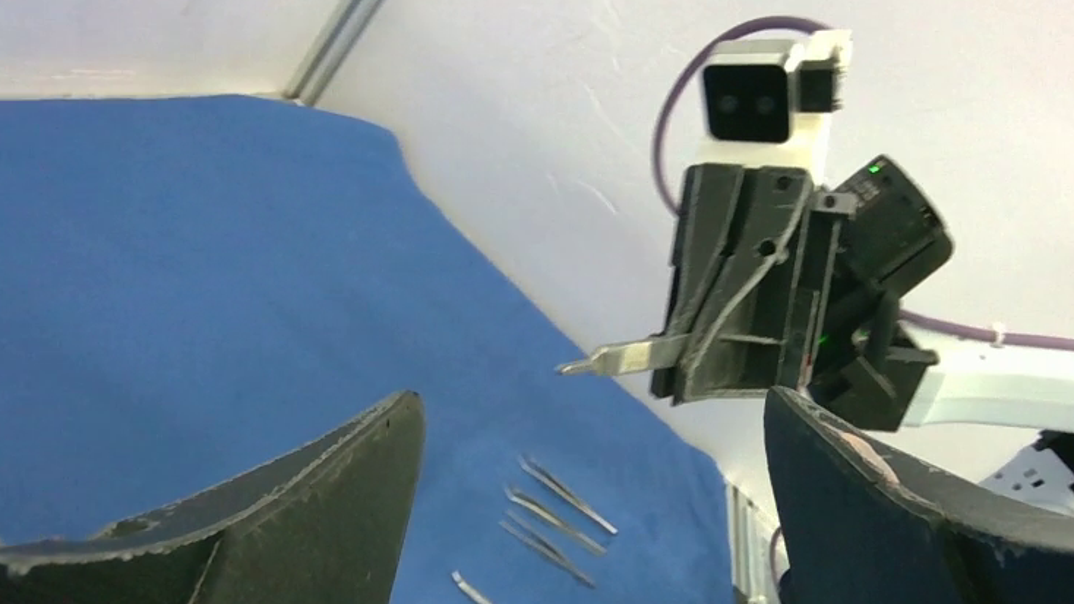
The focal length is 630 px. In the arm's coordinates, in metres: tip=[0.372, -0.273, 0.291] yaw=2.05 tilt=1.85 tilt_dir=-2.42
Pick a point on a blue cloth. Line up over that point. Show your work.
Blue cloth: at (230, 282)
Where the gripper would land: below the image
Gap right in the image ~ -0.138 m
Gap up in the image ~ 0.313 m
Image right, in the arm's axes = (cos(yaw), sin(yaw)) = (cos(2.05), sin(2.05)) = (-0.461, 0.887)
Image up, in the arm's axes = (-sin(yaw), cos(yaw)) = (-0.887, -0.461)
Move = gap right * image right + gap up * image up = -0.138 * (-0.461, 0.887) + 0.313 * (-0.887, -0.461) = (-0.214, -0.267) m
New position = tip + move = (0.372, -0.273) + (-0.214, -0.267) = (0.158, -0.540) m
Length of the move = sqrt((-0.214)**2 + (-0.267)**2) = 0.342 m
Lined up already (within 0.02 m)? 0.342 >= 0.02, so no
